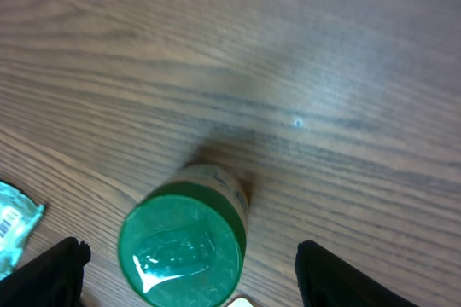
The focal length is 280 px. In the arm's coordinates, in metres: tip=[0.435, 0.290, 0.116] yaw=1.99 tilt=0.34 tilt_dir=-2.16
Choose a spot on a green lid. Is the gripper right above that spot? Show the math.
Green lid: pixel (183, 240)
Where the gripper would land: (211, 213)
Offset right in the picture ≈ -0.014 m
Offset up in the picture ≈ -0.015 m
Picture right, in the arm's axes = (cos(yaw), sin(yaw)) = (cos(1.99), sin(1.99)) = (-0.407, 0.913)
Picture up, in the arm's axes = (-sin(yaw), cos(yaw)) = (-0.913, -0.407)
Move = offset right * picture right + offset up * picture up = -0.014 * (-0.407, 0.913) + (-0.015) * (-0.913, -0.407) = (0.019, -0.007) m
New position = tip + move = (0.435, 0.290) + (0.019, -0.007) = (0.454, 0.283) m
Length of the move = sqrt(0.019^2 + (-0.007)^2) = 0.02025 m
Lined up (within 0.02 m)? 0.02025 >= 0.02, so no
